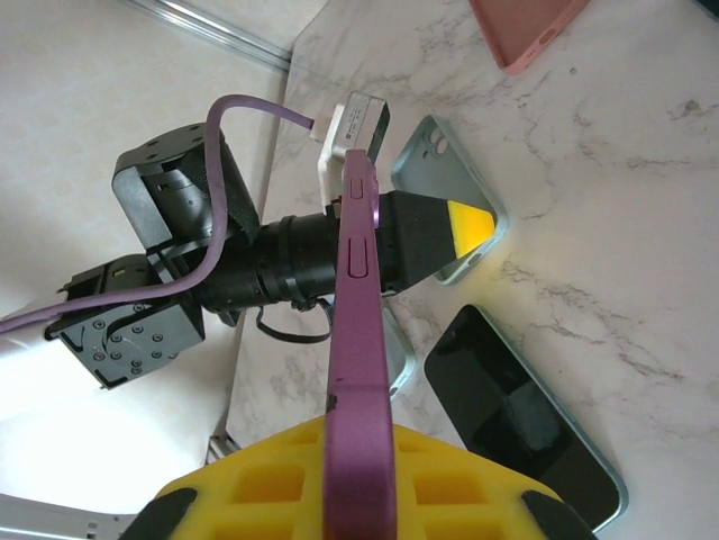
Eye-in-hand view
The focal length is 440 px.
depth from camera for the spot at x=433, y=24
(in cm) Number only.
42.9

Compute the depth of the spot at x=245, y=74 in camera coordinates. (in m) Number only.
0.846

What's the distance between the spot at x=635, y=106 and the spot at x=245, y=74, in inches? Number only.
30.2

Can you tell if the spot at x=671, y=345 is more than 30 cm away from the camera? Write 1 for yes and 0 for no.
0

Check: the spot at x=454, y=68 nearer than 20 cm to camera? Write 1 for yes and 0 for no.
0

